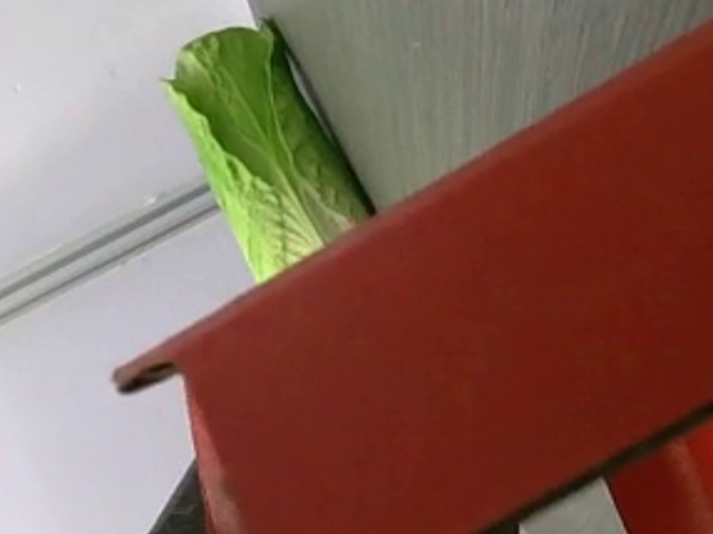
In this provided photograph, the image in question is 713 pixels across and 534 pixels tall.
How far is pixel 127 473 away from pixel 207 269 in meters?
0.200

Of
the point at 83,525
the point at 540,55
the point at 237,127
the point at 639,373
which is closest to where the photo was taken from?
the point at 639,373

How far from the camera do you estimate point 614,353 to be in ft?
0.244

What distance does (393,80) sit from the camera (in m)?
0.349

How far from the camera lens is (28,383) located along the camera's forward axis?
2.862 feet

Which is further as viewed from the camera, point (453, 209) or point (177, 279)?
point (177, 279)

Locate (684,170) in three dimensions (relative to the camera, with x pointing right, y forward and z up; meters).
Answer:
(0.025, 0.079, 0.007)

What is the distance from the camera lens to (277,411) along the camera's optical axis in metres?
0.077

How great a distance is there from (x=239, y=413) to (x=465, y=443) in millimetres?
18

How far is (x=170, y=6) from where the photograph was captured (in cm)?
67.5

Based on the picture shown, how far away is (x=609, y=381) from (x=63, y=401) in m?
0.852

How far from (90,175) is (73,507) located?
29.8 centimetres

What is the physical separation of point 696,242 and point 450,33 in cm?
18.8

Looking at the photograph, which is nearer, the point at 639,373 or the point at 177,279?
the point at 639,373

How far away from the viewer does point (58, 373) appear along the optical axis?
87.4cm

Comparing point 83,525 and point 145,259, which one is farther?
point 145,259

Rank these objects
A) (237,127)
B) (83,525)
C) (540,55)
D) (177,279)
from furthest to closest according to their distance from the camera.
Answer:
(177,279) > (83,525) > (237,127) > (540,55)

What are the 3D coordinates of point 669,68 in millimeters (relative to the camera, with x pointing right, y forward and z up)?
(25, 84, 16)

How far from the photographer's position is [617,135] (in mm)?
82

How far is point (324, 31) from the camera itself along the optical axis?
1.433 ft

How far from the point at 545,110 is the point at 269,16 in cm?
40.5

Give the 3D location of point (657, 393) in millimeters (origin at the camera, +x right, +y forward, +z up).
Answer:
(22, 73, -9)

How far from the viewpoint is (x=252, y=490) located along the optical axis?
0.243 ft
